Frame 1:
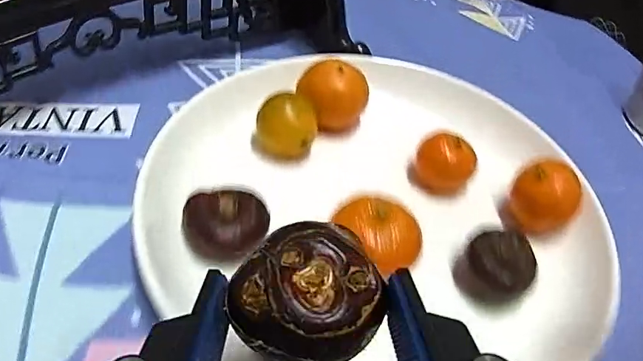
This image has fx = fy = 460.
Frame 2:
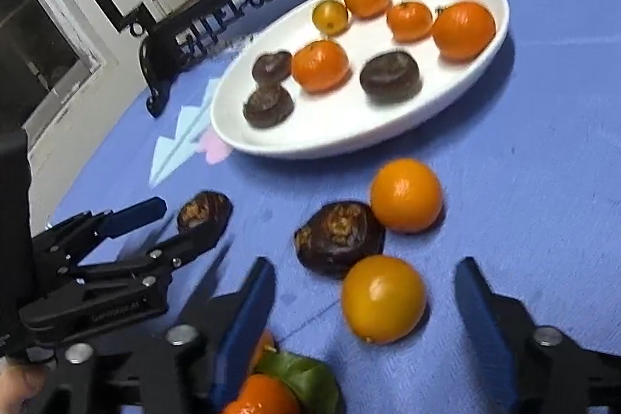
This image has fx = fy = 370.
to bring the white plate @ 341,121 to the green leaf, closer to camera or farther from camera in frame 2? closer
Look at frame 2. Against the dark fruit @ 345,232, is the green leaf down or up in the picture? down
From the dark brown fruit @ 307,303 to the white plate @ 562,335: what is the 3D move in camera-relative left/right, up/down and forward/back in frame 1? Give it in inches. 4.8 inches right, 1.9 inches down, 3.0 inches forward
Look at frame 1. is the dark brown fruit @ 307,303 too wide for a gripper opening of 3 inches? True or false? false
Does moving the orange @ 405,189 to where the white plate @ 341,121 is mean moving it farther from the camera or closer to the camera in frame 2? farther
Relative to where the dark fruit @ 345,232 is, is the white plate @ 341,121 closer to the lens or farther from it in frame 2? farther
